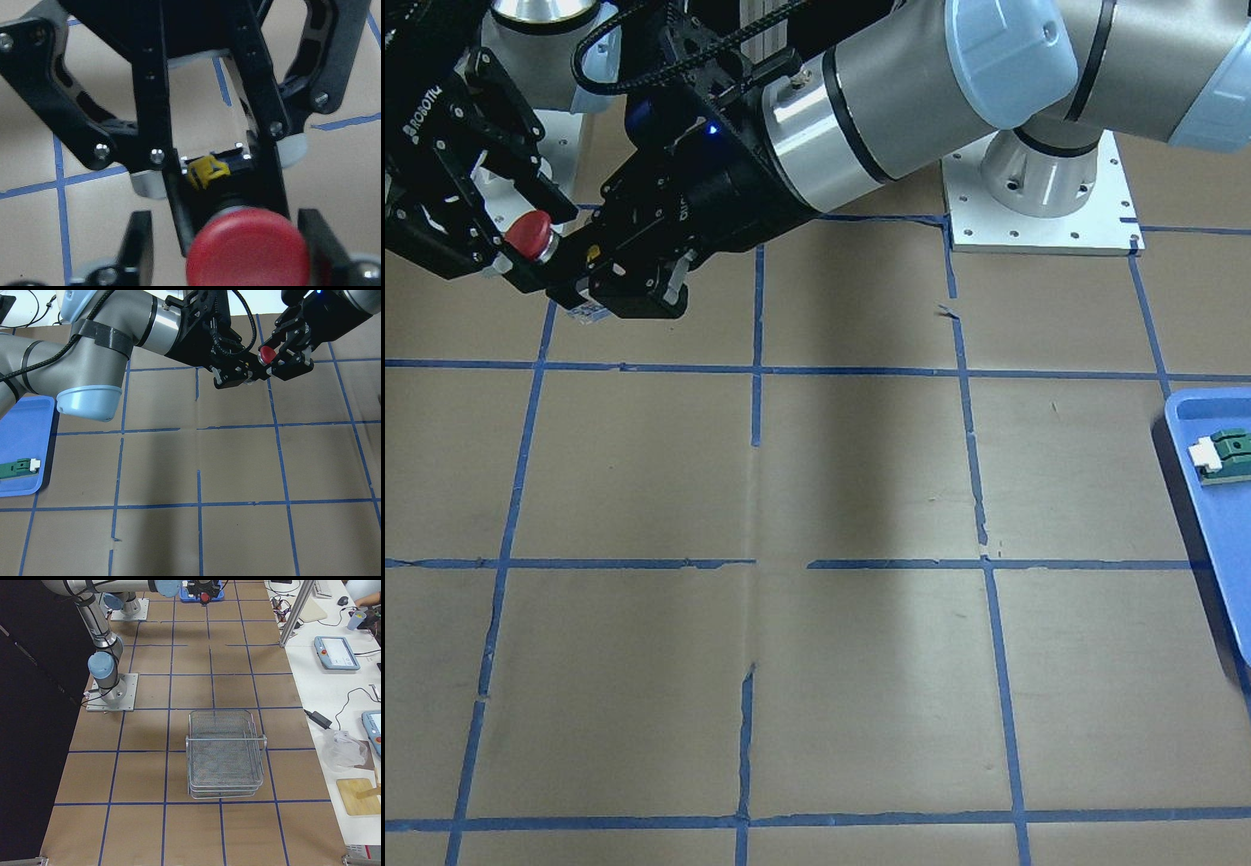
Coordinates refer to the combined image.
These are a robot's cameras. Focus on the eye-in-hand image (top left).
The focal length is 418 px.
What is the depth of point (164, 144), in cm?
15.2
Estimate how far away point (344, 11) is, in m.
0.152
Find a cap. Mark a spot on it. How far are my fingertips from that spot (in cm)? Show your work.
Where the fingertips would meet: at (223, 232), depth: about 16.0 cm
Cap: at (247, 257), depth: about 13.3 cm
Forward = object depth - fingertip depth = 13.3 - 16.0 = -2.7 cm
Right of the fingertips: about 0.5 cm
Down from the fingertips: about -0.2 cm
Total distance = sqrt(forward^2 + right^2 + down^2) = sqrt((-2.7)^2 + 0.5^2 + (-0.2)^2) = 2.8 cm
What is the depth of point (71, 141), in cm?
14.8
